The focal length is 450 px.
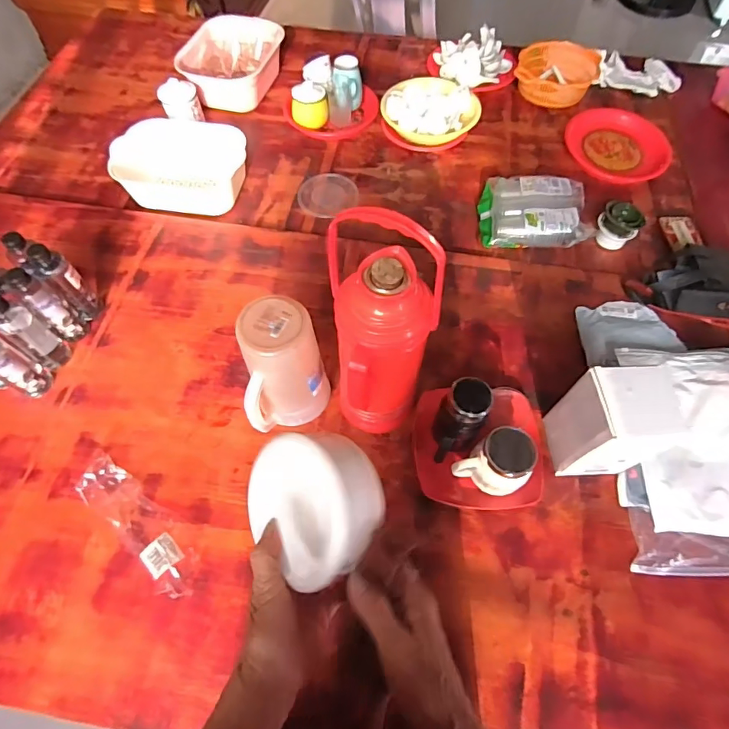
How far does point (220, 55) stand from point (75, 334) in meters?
0.898

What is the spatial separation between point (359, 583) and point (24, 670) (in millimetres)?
622

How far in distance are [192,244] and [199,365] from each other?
1.039 ft

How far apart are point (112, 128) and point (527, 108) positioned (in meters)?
1.149

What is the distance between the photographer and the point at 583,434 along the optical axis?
0.657m

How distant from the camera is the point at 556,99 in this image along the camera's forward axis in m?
1.249

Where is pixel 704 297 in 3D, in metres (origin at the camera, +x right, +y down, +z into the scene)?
(0.707, -0.139, 0.931)

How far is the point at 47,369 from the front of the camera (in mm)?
844

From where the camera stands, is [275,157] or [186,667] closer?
[186,667]

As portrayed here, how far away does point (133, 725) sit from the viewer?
601mm

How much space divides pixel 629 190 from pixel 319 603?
1.187 metres

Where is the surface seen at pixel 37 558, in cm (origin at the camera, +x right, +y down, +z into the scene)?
(-50.7, 30.0, 69.4)

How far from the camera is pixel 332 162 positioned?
1159 millimetres

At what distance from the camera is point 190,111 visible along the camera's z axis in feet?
3.862

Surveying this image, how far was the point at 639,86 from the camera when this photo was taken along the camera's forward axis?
128.1 cm

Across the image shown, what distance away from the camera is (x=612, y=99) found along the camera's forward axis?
4.233 ft

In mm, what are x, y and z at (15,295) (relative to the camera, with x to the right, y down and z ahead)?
(-586, -116, 753)

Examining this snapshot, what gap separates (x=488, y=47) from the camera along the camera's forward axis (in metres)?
1.272

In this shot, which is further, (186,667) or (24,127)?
(24,127)

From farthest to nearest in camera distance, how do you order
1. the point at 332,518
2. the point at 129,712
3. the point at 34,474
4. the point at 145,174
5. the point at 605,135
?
1. the point at 605,135
2. the point at 145,174
3. the point at 34,474
4. the point at 129,712
5. the point at 332,518

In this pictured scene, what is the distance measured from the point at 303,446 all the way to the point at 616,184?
1143 mm

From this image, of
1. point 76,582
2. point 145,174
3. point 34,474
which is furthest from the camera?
point 145,174

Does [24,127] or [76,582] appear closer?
[76,582]
